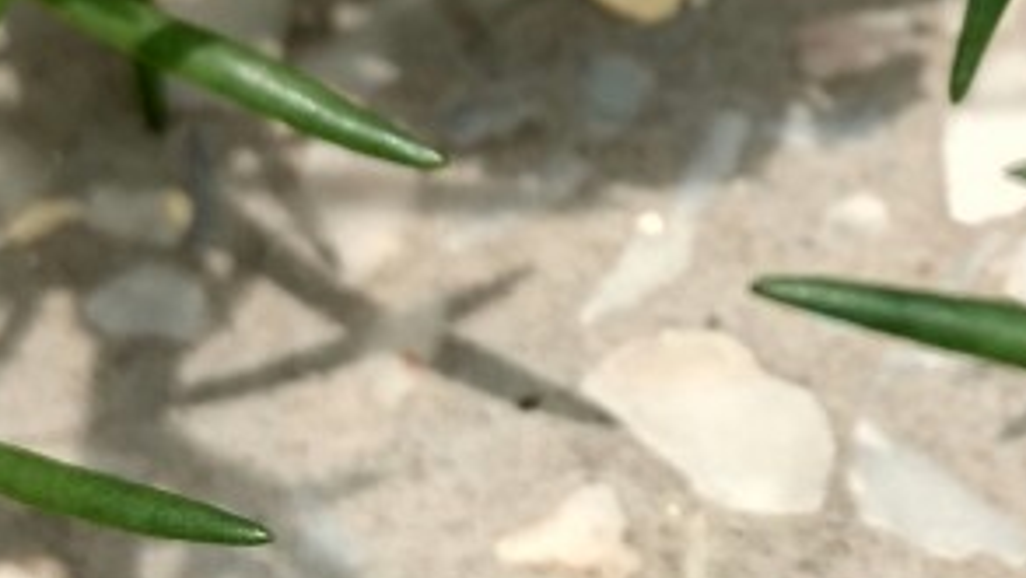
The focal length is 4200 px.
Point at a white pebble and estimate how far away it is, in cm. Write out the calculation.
Location: (719, 422)
Endpoints: (607, 355), (828, 481)
Apparent size = sqrt((828 - 607)**2 + (481 - 355)**2) = 254 px
True size ~ 1.2 cm
Distance from the camera = focal length * true size / apparent size = 4200 * 1.2 / 254 = 19.8 cm
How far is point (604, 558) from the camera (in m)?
0.187
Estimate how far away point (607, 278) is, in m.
0.198
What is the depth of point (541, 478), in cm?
19.0
